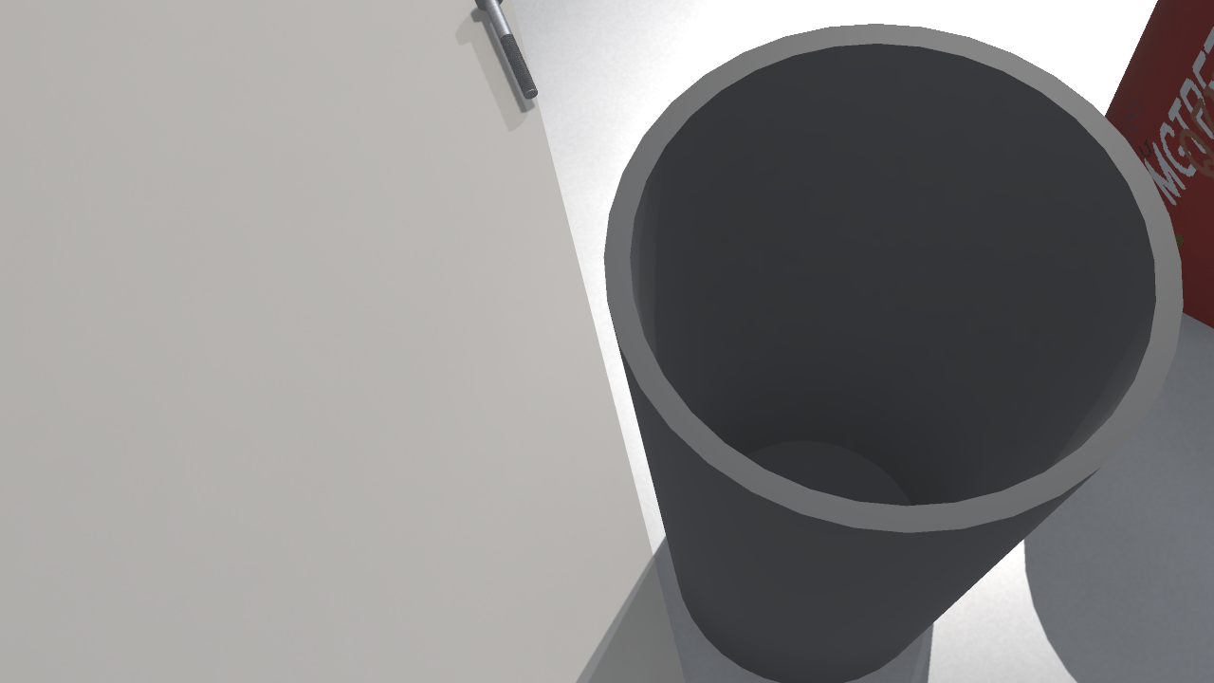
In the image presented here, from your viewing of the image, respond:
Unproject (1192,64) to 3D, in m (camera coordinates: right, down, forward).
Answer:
(0.092, -0.043, 0.257)

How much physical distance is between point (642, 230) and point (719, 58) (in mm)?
143

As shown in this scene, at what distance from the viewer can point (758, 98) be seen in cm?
20.3

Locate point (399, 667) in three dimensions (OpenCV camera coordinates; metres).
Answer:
(-0.035, 0.055, 0.278)

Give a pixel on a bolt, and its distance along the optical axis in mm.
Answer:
(509, 46), 327 mm

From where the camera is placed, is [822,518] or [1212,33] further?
[1212,33]

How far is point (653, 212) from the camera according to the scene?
0.20 m

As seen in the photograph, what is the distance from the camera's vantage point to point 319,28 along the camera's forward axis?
0.34 metres

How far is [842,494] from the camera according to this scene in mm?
286

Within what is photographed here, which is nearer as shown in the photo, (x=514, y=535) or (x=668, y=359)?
(x=668, y=359)

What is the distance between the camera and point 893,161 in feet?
0.72

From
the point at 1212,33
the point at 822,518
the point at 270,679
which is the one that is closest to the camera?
the point at 822,518

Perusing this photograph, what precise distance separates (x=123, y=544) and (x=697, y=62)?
5.70 inches

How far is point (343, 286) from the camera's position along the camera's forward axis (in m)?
0.31

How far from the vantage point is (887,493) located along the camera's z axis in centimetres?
28.5

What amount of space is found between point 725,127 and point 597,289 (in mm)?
107

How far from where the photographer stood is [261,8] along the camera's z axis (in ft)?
1.11
